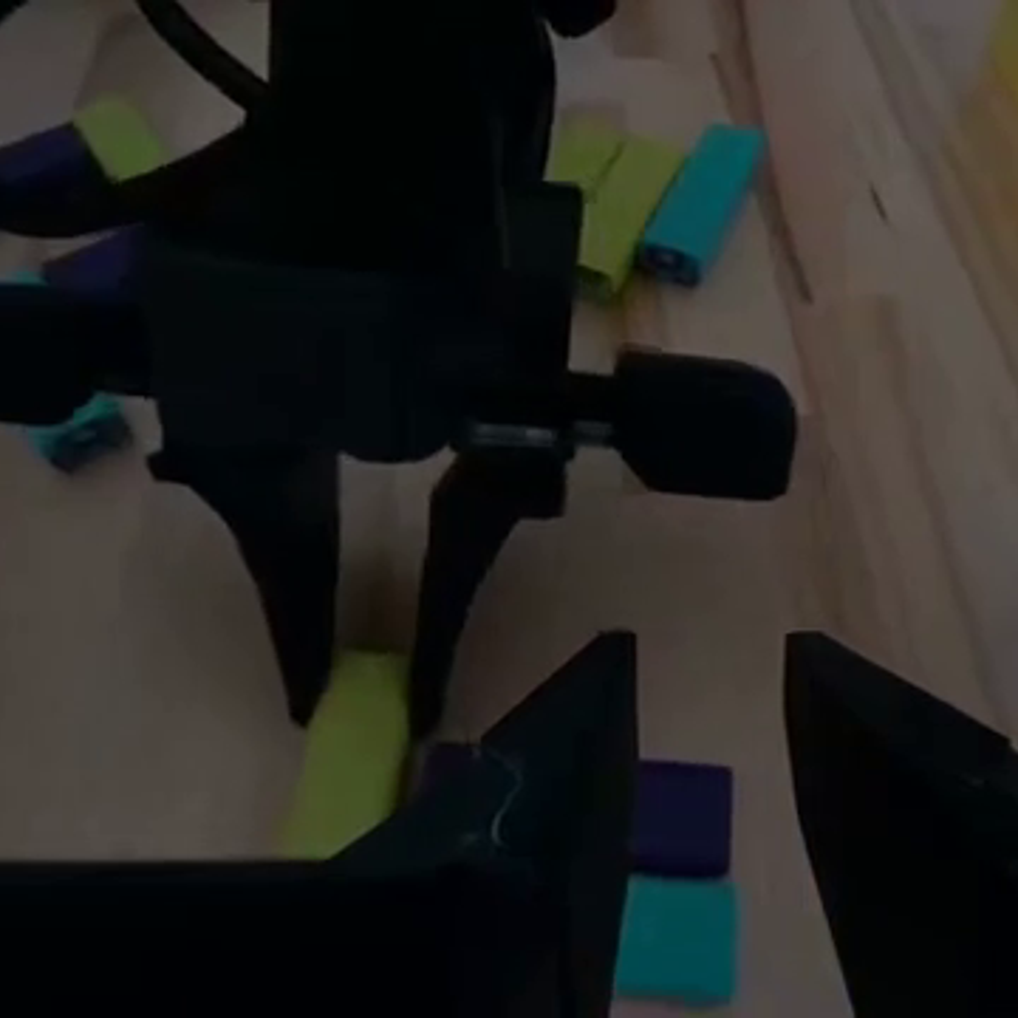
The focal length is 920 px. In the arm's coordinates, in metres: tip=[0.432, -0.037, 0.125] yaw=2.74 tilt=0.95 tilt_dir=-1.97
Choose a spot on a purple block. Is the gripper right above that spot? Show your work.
Purple block: pixel (677, 824)
Where the gripper would land: (675, 892)
Offset right in the picture: about 0.001 m
Offset up in the picture: about 0.016 m
Picture right, in the arm's axes = (cos(yaw), sin(yaw)) = (cos(2.74), sin(2.74)) = (-0.920, 0.391)
Picture up, in the arm's axes = (-sin(yaw), cos(yaw)) = (-0.391, -0.920)
Move = offset right * picture right + offset up * picture up = 0.001 * (-0.920, 0.391) + 0.016 * (-0.391, -0.920) = (-0.007, -0.014) m
New position = tip + move = (0.432, -0.037) + (-0.007, -0.014) = (0.425, -0.051) m
Distance to move = sqrt((-0.007)^2 + (-0.014)^2) = 0.016 m
Lined up (within 0.02 m)? 0.016 < 0.02, so yes
